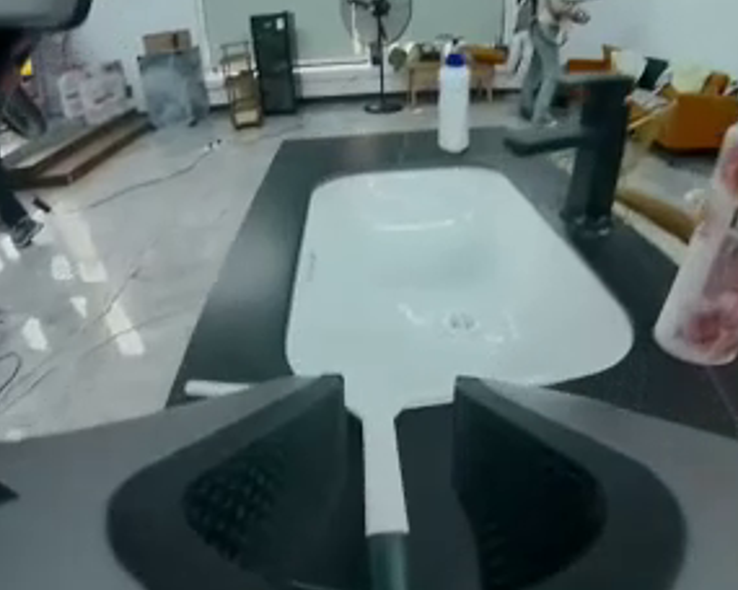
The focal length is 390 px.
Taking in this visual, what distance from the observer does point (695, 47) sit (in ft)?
6.538

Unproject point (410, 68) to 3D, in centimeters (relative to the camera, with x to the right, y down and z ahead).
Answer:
(39.0, -222.9, 338.4)

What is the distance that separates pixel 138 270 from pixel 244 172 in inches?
42.98

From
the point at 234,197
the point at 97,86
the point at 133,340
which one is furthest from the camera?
the point at 97,86

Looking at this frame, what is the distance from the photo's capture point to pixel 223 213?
2.055 metres

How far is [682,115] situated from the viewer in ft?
6.380

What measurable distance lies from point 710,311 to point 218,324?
374 millimetres

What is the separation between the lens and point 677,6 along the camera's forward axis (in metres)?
1.986

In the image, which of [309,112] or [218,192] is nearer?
[218,192]

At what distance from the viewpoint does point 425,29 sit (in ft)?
11.157

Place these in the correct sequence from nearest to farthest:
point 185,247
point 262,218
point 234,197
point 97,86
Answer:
point 262,218
point 185,247
point 234,197
point 97,86

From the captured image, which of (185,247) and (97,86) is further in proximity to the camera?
(97,86)

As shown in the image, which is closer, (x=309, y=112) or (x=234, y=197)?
(x=234, y=197)

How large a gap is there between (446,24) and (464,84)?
3801mm

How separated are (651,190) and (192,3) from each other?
4.553 m

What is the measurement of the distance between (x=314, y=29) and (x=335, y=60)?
15.84 inches

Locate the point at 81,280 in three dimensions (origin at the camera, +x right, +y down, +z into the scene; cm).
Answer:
(-134.6, -0.2, 165.3)

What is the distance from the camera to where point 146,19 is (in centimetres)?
324.6

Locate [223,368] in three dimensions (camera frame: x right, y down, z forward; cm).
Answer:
(-10.8, 5.8, 29.5)

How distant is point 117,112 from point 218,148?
68.96 inches

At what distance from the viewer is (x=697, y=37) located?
6.317ft

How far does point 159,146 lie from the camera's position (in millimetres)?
3056

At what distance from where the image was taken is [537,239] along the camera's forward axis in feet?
1.314
